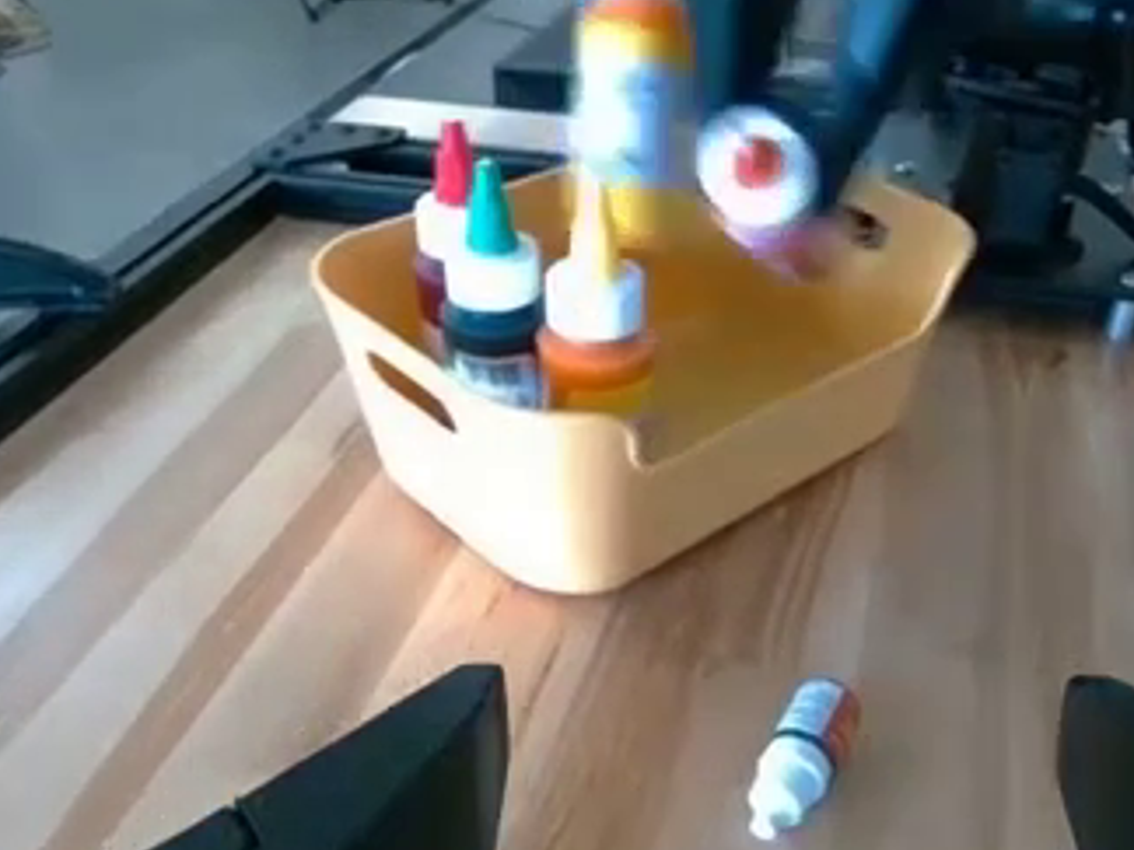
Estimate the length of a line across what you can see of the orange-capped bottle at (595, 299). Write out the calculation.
Real span: about 2.8 cm
Edges: (547, 299), (642, 299)
Apparent span = 642 - 547 = 95 px
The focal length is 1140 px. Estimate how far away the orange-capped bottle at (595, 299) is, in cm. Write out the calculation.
Depth = focal length * real span / apparent span = 1140 * 2.8 / 95 = 33.6 cm
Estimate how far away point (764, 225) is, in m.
0.31
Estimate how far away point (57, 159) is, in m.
2.79
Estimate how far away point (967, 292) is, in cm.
52.1
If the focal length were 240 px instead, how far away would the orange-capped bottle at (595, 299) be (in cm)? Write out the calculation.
Depth = focal length * real span / apparent span = 240 * 2.8 / 95 = 7.1 cm
